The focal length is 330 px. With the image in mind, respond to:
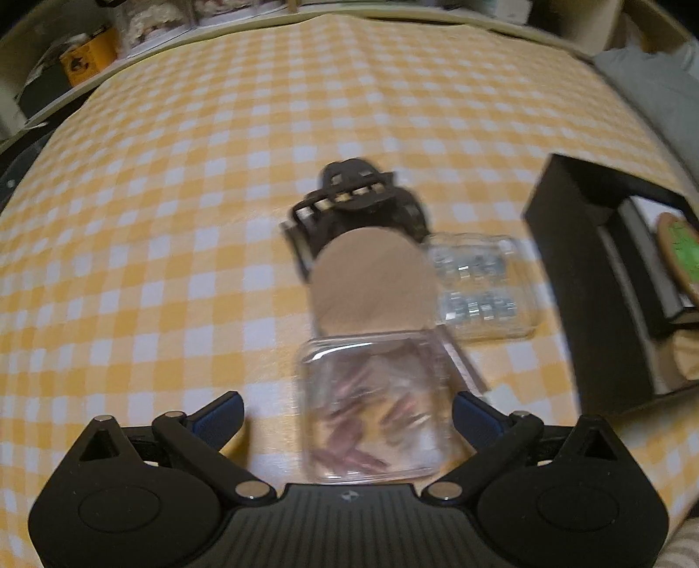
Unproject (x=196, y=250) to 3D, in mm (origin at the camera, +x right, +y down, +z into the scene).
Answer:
(-106, -48, 206)

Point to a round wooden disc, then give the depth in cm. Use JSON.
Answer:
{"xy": [374, 284], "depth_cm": 16.4}

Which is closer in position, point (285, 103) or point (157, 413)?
point (157, 413)

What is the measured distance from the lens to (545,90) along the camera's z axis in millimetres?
310

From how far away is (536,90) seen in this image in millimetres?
308

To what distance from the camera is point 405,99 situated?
282 mm

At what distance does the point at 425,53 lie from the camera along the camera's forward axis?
0.33 meters

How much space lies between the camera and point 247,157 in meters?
0.24

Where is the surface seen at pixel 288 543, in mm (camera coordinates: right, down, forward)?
(-10, 39, 46)

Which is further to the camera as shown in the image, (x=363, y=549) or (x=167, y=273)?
(x=167, y=273)

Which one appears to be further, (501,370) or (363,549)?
(501,370)

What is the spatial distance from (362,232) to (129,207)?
0.682ft

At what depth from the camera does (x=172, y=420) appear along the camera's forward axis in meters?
0.09

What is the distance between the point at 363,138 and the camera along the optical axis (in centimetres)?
25.6

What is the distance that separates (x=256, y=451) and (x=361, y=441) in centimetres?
6.1

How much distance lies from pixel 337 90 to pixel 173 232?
225mm

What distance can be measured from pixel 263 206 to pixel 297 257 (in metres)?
0.06

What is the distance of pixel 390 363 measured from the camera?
14.1 centimetres
